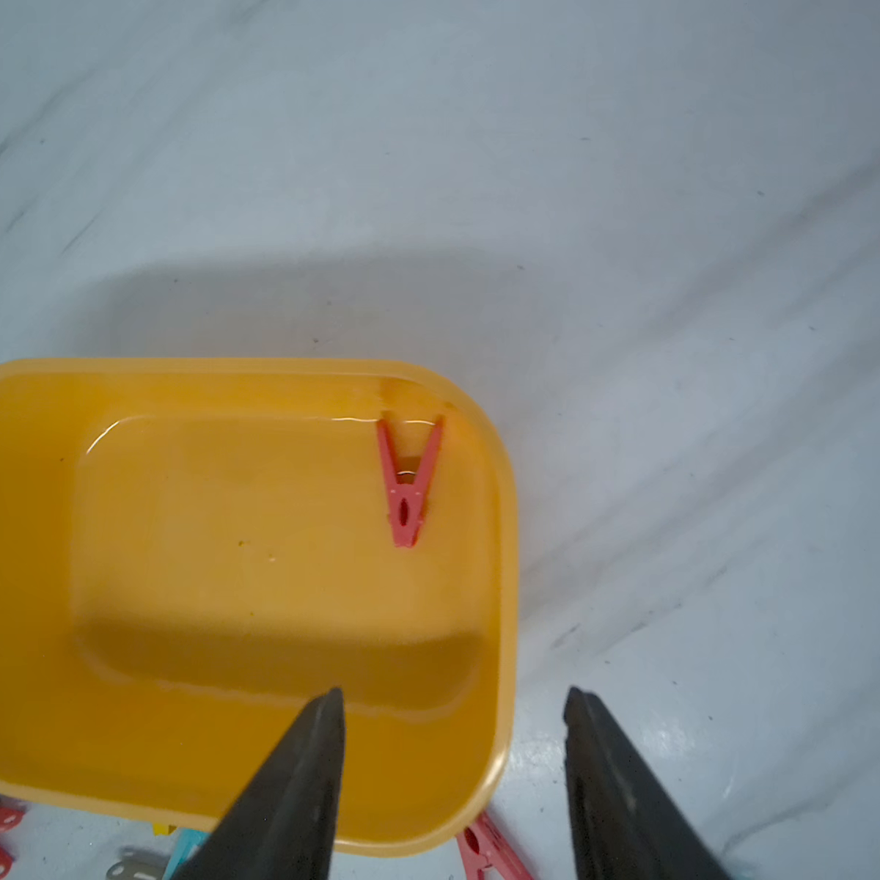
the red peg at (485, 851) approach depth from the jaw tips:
5.8 cm
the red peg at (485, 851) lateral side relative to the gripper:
Right
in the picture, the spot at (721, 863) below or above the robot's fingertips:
Below
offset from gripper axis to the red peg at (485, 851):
Right 1.1 cm and down 16.3 cm
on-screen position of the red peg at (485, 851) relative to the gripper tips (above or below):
Below
